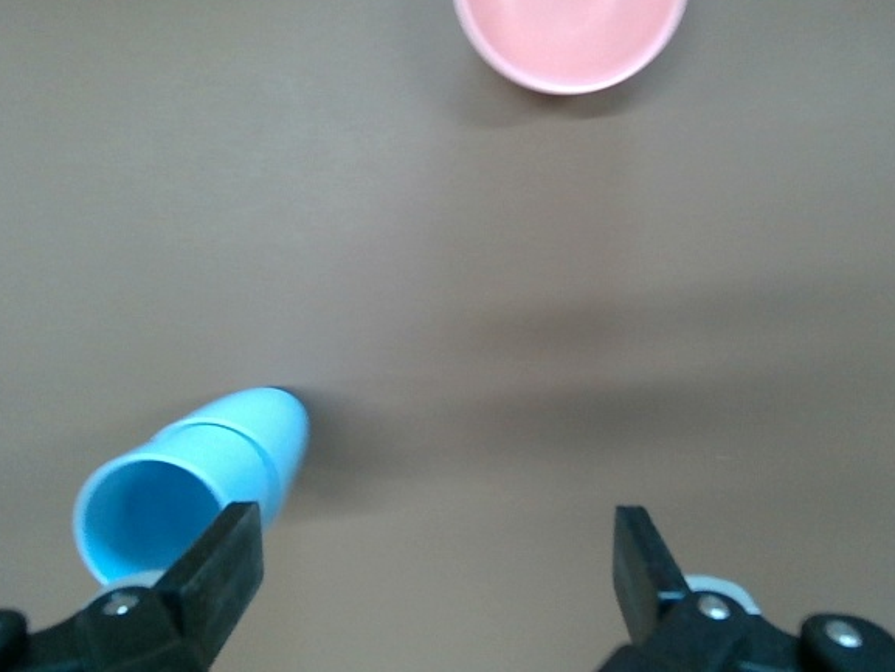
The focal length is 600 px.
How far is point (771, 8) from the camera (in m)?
0.40
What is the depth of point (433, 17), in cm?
39.7
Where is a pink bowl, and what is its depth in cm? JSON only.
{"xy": [566, 8], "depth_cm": 38.8}
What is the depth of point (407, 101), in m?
0.41
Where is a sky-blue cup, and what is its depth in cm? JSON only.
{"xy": [154, 509], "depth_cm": 30.5}
